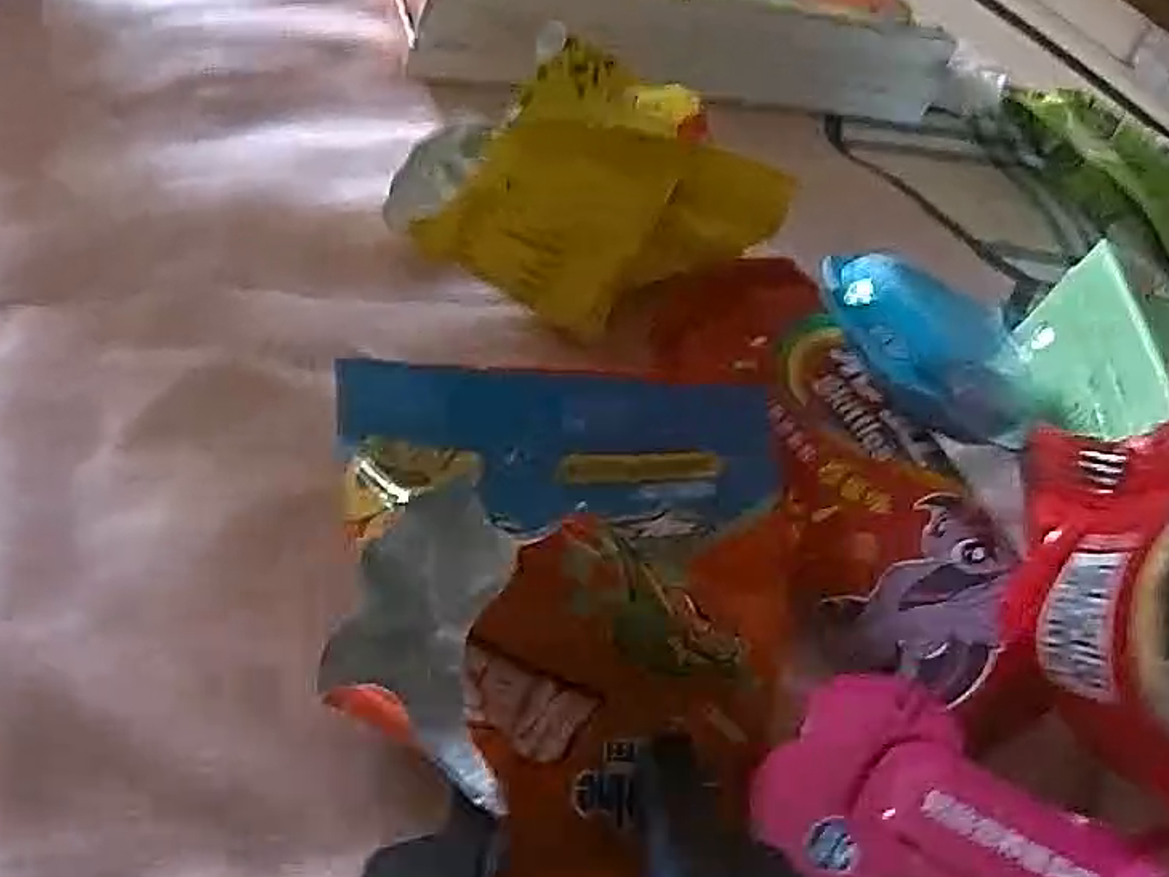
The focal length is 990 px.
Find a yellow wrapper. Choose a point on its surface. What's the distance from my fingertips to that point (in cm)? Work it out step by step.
Where the fingertips would meet: pixel (564, 772), depth ≈ 13.1 cm
Yellow wrapper: pixel (582, 216), depth ≈ 15.5 cm
Forward = object depth - fingertip depth = 15.5 - 13.1 = 2.4 cm
Right of the fingertips ≈ 0.3 cm
Down from the fingertips ≈ -8.3 cm
Total distance = √(forward² + right² + down²) = √(2.4² + 0.3² + (-8.3)²) = 8.6 cm
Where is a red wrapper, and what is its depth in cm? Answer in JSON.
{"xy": [1140, 568], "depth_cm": 8.5}
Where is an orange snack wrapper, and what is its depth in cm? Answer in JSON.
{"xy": [598, 712], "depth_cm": 11.0}
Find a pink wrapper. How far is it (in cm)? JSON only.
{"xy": [980, 856], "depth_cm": 10.3}
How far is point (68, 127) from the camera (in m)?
0.189
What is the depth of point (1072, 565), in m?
0.099
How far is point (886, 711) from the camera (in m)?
0.116
